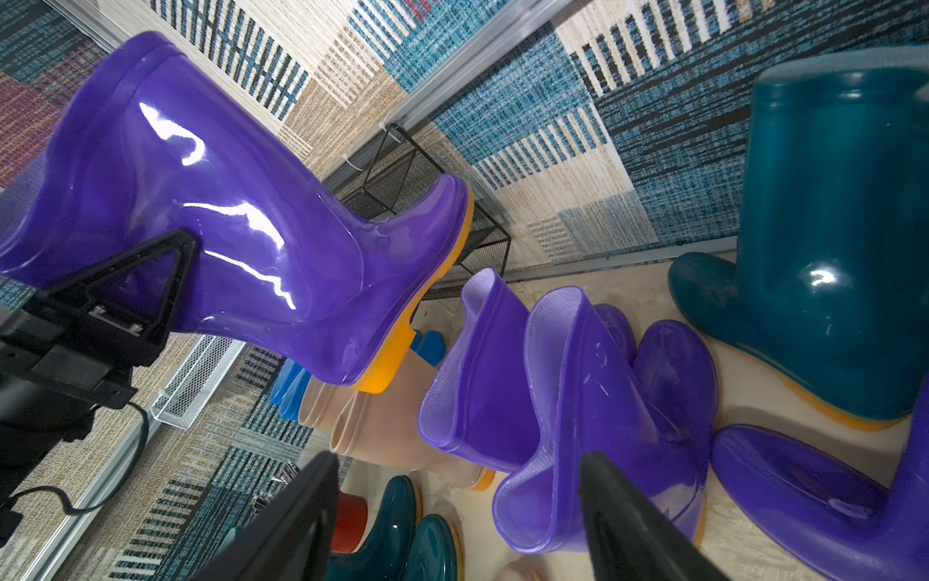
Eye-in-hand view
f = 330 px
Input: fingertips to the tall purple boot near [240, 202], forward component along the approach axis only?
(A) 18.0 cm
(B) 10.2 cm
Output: A
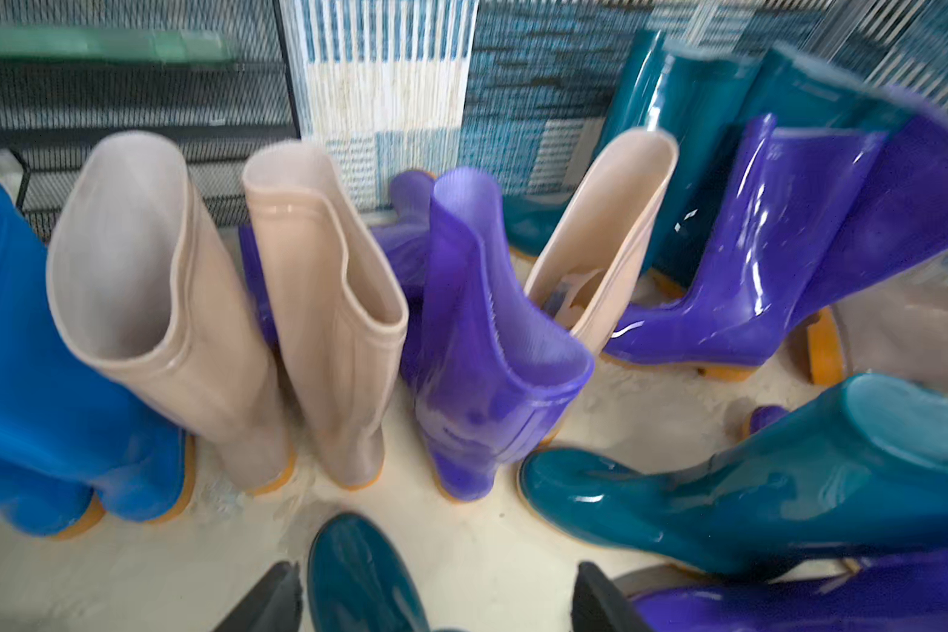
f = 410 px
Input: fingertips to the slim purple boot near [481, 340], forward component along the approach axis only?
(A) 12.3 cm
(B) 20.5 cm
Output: A
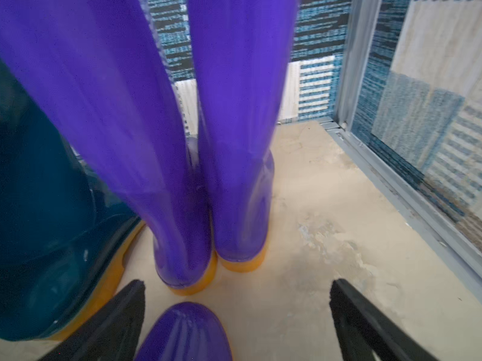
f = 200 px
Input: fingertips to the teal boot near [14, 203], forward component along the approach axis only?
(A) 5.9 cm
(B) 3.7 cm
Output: A
